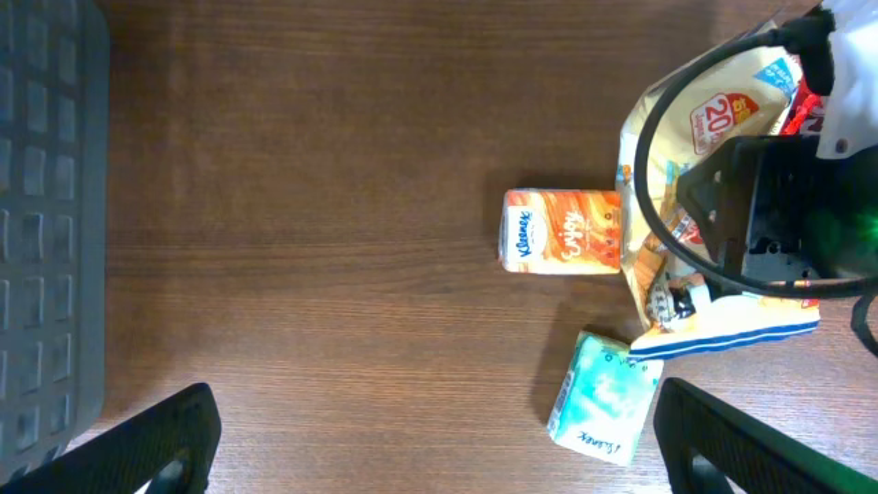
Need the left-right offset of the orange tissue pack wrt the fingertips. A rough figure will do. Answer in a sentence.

Taken left-right from the claw, the orange tissue pack is located 8 cm to the right.

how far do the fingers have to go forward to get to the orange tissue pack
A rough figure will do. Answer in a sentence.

Counting only the direction the gripper points, the orange tissue pack is ahead of the jaw tips by 20 cm.

